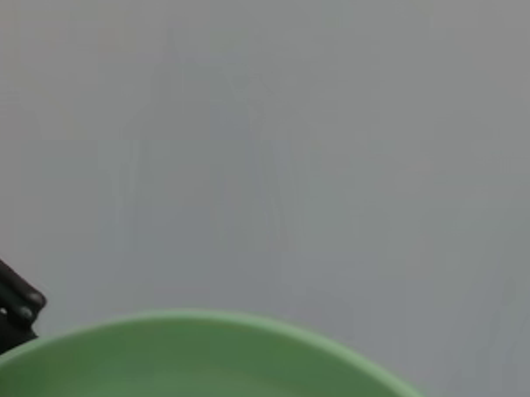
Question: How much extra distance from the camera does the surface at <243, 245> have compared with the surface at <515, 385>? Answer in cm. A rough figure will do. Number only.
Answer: 8

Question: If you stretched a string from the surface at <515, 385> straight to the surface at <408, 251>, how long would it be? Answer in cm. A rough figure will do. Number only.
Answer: 8

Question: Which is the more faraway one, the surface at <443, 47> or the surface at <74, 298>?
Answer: surface at <74, 298>

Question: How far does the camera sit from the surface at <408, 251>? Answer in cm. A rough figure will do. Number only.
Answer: 51

